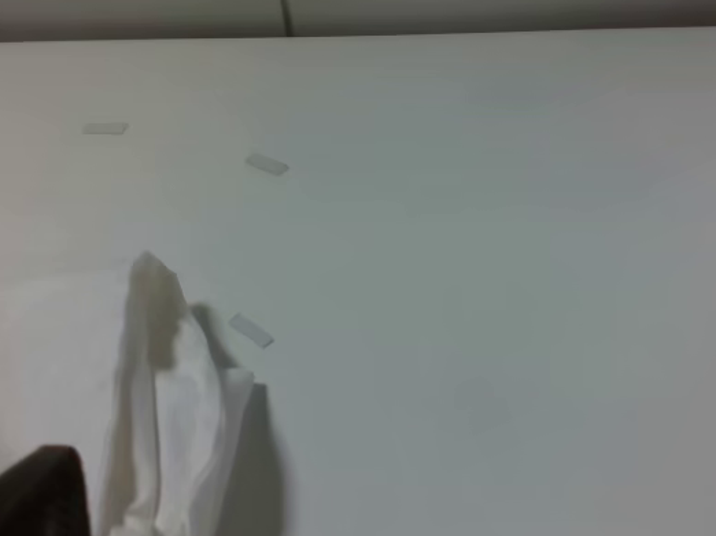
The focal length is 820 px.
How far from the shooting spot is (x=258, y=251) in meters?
0.473

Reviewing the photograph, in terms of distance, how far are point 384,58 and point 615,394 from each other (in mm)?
329

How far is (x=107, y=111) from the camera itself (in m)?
0.586

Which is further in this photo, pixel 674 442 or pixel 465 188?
pixel 465 188

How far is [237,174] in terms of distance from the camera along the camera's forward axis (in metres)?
0.526

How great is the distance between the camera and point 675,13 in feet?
2.131

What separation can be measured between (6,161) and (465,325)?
330 millimetres

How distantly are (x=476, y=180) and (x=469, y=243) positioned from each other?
0.186ft

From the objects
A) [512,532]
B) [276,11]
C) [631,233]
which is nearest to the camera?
[512,532]

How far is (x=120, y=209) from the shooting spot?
51.0 centimetres

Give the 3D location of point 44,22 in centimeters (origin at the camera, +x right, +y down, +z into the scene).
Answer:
(-24.9, -19.5, 67.5)

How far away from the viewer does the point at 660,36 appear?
605 millimetres

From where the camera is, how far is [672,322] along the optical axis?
41.3cm

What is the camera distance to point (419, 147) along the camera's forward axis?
533mm

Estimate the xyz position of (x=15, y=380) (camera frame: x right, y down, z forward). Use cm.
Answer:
(-14.3, 4.7, 34.9)

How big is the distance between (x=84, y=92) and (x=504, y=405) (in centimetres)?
39.4

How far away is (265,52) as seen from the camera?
2.062ft

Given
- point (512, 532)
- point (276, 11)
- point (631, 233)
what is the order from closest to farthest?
point (512, 532) → point (631, 233) → point (276, 11)

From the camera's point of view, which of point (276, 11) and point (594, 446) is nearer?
point (594, 446)

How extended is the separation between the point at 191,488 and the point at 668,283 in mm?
268

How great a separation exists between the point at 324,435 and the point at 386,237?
139 millimetres

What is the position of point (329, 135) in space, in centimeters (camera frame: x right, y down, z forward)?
(-1.9, -8.8, 55.0)

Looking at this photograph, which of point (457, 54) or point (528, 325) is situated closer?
point (528, 325)
